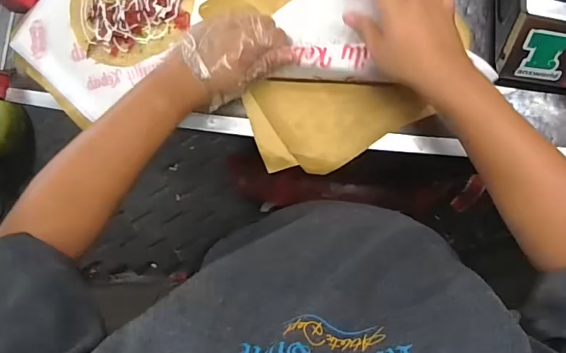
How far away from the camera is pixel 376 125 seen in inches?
18.61

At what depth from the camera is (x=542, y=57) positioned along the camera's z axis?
0.387m

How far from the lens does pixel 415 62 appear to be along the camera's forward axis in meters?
0.357

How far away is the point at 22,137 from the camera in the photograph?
5.168 feet

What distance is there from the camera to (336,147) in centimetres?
48.2

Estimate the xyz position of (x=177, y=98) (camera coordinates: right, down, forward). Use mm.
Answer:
(-104, -74, 420)

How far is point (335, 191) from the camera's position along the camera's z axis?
37.09 inches

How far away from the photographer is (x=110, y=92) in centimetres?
51.4

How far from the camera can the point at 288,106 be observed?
1.590 feet

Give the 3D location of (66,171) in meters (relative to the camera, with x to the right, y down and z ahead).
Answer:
(-0.200, 0.003, 0.378)

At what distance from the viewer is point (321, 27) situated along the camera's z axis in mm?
479
